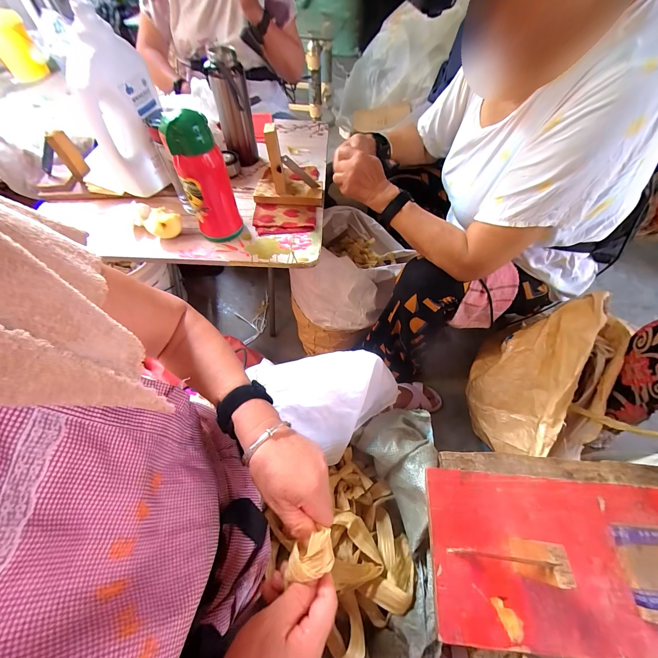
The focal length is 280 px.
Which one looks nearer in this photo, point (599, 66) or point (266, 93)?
point (599, 66)

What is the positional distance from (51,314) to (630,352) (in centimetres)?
96.8

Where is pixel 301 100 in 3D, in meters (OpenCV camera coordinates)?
(-0.177, -1.496, 1.848)

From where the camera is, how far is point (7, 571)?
0.151m

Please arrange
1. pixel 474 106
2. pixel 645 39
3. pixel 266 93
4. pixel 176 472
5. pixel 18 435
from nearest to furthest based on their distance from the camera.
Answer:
pixel 18 435
pixel 176 472
pixel 645 39
pixel 474 106
pixel 266 93

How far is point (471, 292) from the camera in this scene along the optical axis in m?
0.590

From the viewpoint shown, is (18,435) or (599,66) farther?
(599,66)

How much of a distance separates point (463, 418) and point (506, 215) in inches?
23.11

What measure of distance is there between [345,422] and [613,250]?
708mm

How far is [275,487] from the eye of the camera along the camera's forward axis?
26.6 centimetres

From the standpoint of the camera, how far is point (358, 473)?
1.682 feet

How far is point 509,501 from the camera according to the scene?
367 mm

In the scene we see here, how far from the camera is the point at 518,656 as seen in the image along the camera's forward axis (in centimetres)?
30.2

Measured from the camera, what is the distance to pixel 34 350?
150mm

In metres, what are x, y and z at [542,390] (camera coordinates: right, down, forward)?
(0.478, 0.137, 0.633)

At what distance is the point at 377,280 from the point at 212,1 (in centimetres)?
85.1

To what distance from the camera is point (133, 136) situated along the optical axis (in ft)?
1.781

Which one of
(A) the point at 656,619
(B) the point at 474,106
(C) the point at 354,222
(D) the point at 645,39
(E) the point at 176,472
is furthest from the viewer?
(C) the point at 354,222

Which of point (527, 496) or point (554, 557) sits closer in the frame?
point (554, 557)

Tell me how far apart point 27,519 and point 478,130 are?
0.802 meters

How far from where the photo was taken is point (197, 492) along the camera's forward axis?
0.275 m

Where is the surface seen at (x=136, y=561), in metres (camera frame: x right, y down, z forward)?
(-0.144, 0.174, 0.211)

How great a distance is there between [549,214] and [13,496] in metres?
0.649
